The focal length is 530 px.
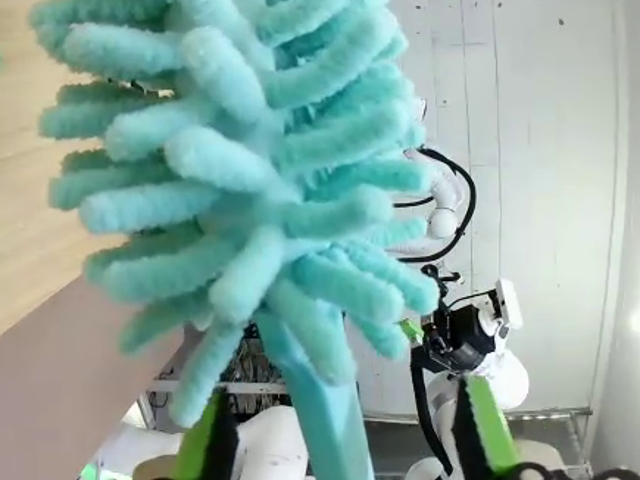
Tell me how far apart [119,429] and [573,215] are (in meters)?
3.303

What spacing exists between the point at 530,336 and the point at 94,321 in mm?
3675

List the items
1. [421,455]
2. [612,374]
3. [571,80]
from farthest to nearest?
[421,455], [612,374], [571,80]

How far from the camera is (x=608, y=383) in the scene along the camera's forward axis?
11.584ft

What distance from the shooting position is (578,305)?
363.6cm

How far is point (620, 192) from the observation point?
10.637ft

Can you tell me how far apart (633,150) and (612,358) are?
1563mm

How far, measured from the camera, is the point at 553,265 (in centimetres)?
356.8

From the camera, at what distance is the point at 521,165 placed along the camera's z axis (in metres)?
3.376

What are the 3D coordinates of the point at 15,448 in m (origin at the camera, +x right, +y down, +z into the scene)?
(-0.378, 0.248, 0.547)

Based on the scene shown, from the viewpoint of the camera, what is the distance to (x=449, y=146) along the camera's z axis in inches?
135.67

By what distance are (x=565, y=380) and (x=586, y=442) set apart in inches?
21.74

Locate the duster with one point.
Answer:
(227, 130)

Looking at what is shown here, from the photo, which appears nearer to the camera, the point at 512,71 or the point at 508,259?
the point at 512,71

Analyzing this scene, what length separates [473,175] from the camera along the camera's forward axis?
3.475 m

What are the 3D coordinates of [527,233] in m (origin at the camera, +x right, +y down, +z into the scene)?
(1.440, -0.057, 3.528)

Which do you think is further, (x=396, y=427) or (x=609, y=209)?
(x=396, y=427)

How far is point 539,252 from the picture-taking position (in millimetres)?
3558
